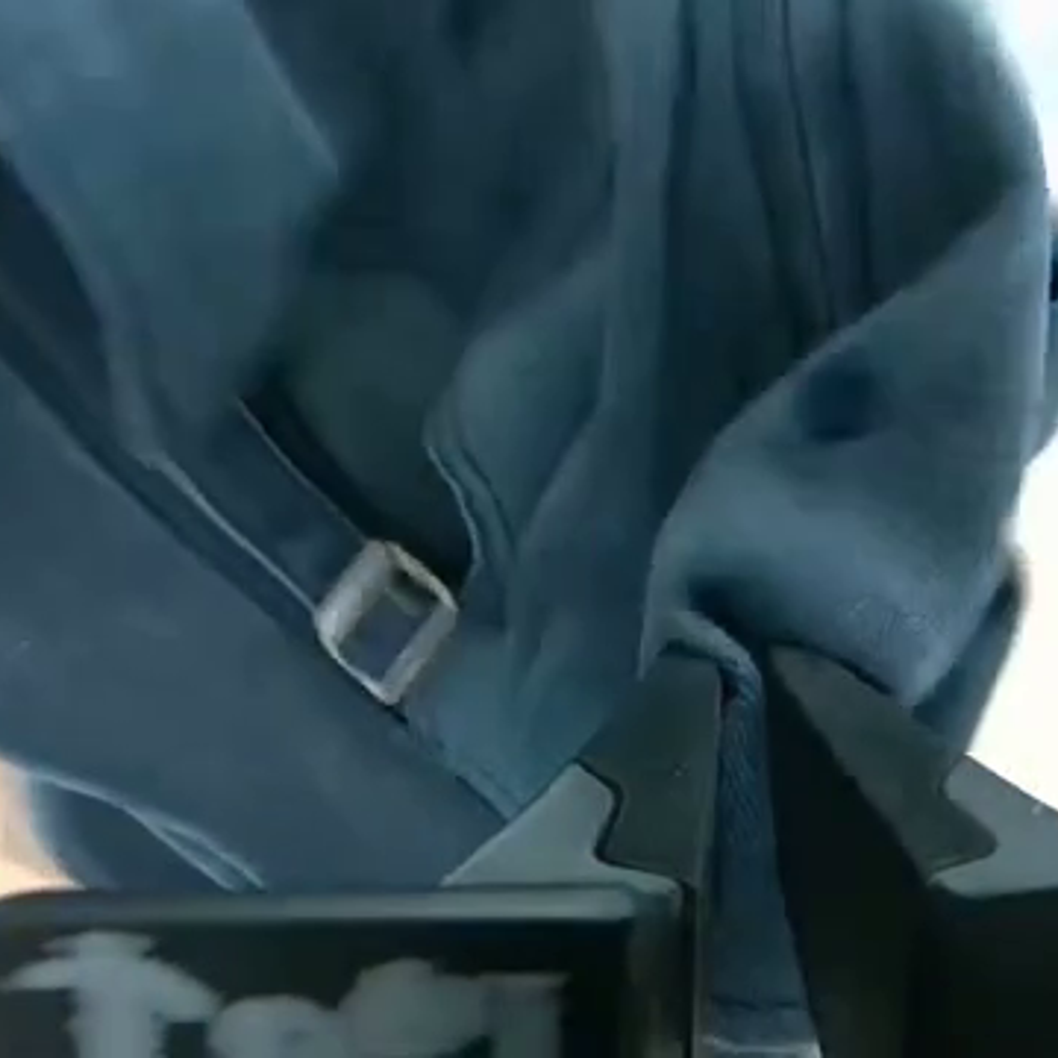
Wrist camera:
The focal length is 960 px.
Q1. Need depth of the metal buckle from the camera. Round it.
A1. 19 centimetres

